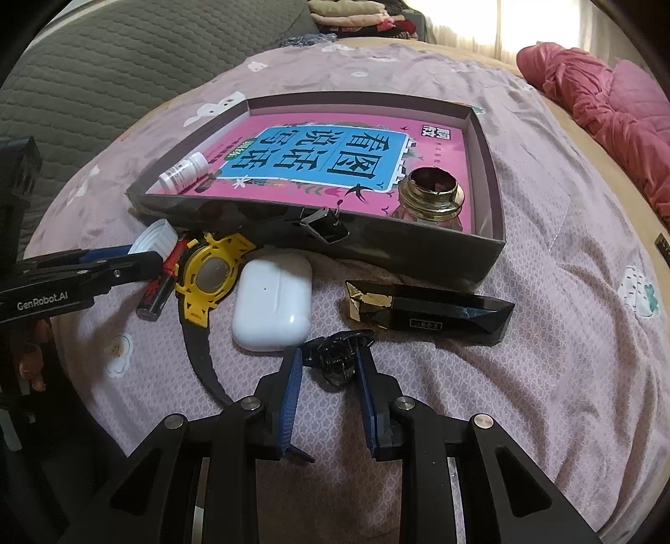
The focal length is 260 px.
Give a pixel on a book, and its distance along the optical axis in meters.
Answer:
(335, 168), 0.191 meters

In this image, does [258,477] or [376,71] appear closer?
[258,477]

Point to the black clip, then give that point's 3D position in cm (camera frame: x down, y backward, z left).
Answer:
(337, 359), at (3.3, -11.3, -0.3)

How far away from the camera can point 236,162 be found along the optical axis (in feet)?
0.726

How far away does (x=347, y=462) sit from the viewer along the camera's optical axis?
0.093 m

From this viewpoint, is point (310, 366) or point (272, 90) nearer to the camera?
point (310, 366)

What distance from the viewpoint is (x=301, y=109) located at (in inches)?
10.97

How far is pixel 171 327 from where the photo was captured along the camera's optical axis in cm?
13.8

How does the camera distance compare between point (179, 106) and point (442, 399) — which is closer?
point (442, 399)

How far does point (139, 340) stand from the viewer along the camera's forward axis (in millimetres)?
134

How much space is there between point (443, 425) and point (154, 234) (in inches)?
8.43

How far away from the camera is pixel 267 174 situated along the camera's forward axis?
0.645 feet

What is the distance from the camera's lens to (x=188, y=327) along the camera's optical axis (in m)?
0.134

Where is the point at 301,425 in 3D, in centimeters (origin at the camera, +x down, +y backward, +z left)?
(6.3, -10.5, 1.3)

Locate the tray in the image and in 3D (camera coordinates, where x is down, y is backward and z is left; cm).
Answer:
(485, 255), at (-1.5, -10.4, -7.2)

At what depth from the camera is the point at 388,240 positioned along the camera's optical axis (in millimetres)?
120

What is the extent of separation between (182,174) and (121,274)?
0.116 metres

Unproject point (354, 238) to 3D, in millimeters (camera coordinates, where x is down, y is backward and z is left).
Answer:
(-24, -127, -12)

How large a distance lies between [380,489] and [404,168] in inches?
8.23

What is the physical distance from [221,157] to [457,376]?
0.285 metres
